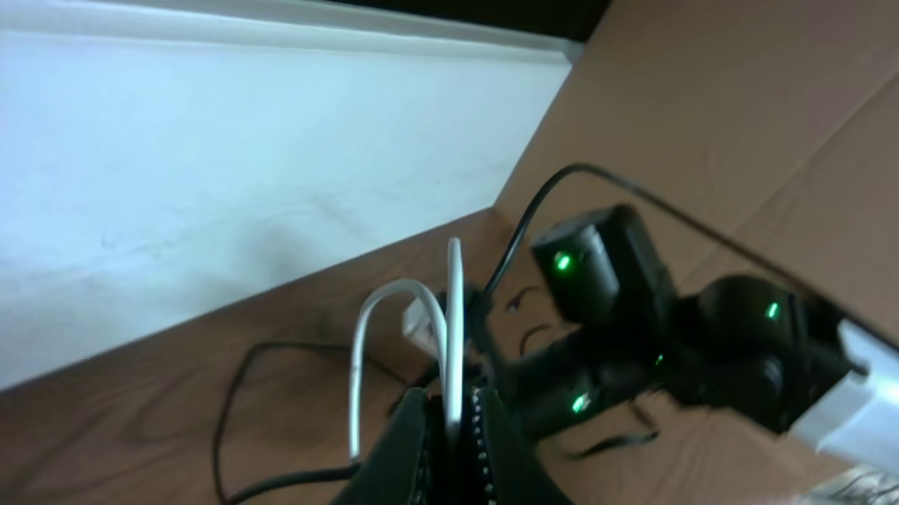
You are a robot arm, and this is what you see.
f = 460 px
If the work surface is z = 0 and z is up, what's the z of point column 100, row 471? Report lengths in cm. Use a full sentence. Measured up from the work surface, point column 100, row 471 is at 0.0 cm.
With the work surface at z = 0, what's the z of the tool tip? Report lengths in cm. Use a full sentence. The fingertips are 44.2 cm off the work surface.
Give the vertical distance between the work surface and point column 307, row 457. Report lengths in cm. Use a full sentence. Measured up from the work surface, point column 307, row 457 is at 0.0 cm.
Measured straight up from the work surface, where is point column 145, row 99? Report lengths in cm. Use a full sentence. Relative to the work surface, the height of point column 145, row 99 is 30.7 cm.
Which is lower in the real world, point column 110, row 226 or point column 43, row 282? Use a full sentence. The one that's lower is point column 43, row 282.
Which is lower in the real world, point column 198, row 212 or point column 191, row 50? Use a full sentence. Of point column 198, row 212 and point column 191, row 50, point column 198, row 212 is lower.
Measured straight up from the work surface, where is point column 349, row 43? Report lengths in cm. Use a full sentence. Measured up from the work surface, point column 349, row 43 is at 35.8 cm.
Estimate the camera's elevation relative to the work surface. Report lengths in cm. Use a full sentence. The lens's height over the work surface is 52.1 cm.
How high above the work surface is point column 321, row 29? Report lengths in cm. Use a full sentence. Relative to the work surface, the height of point column 321, row 29 is 36.6 cm.
